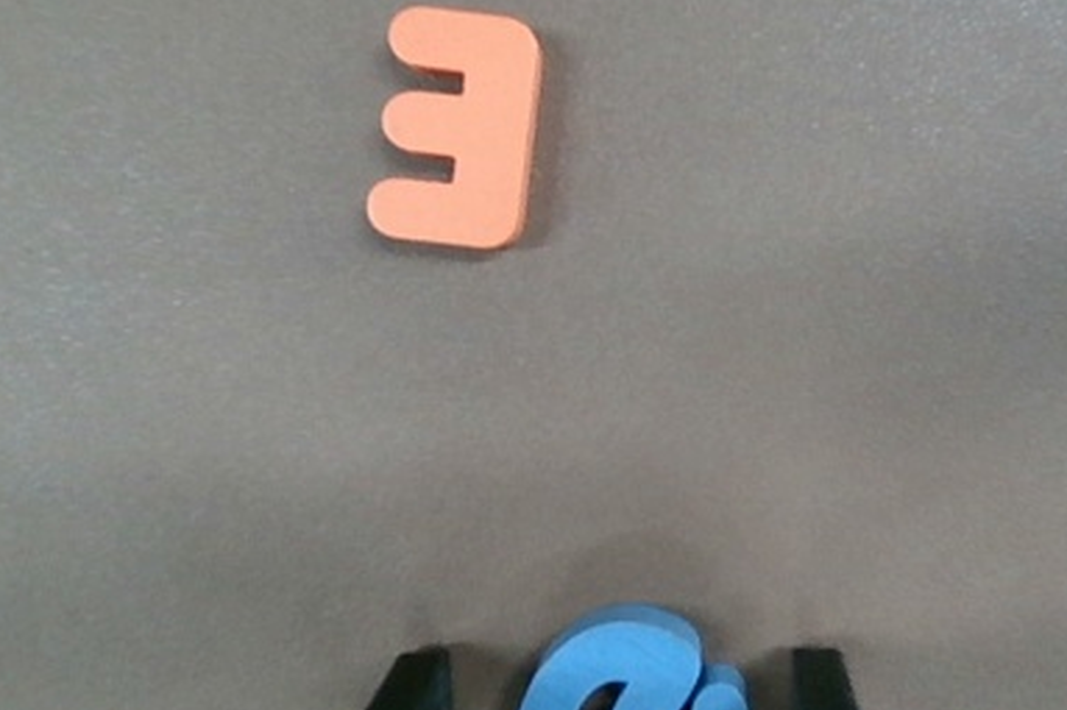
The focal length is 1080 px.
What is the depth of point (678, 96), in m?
0.155
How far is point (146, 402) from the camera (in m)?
0.155
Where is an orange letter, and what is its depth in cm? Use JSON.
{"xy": [483, 126], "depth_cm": 14.7}
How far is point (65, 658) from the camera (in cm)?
15.5
